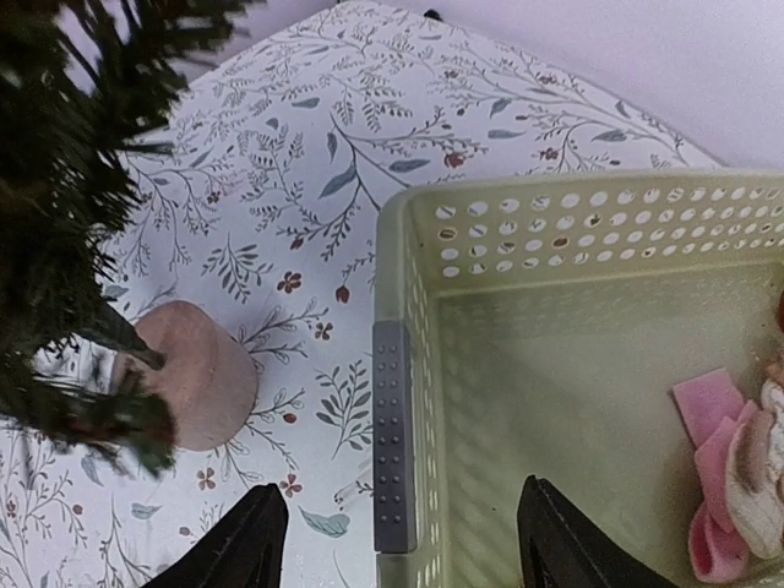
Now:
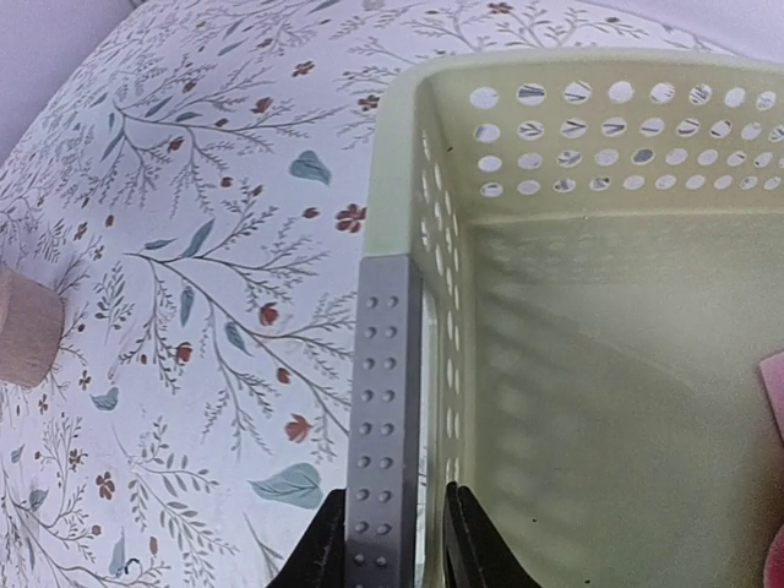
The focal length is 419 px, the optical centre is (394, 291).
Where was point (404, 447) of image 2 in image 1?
moved
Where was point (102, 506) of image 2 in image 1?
out of view
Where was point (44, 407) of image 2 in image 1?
[208, 483]
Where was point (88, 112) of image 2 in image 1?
[291, 111]
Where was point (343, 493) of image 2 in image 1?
on the gripper
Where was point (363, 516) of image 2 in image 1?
moved
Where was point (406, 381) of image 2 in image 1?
moved
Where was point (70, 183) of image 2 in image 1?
[267, 200]
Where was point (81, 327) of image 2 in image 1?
[289, 418]
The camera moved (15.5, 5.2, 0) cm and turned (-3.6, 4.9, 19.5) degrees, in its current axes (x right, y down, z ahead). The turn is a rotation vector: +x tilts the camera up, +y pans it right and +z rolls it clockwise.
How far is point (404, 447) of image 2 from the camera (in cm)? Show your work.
Same point in image 1: it moved, so can't triangulate
Depth by eye ≈ 7.2 cm
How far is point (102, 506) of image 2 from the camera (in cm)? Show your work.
Same point in image 1: out of view, so can't triangulate
Depth by eye ≈ 17.2 cm
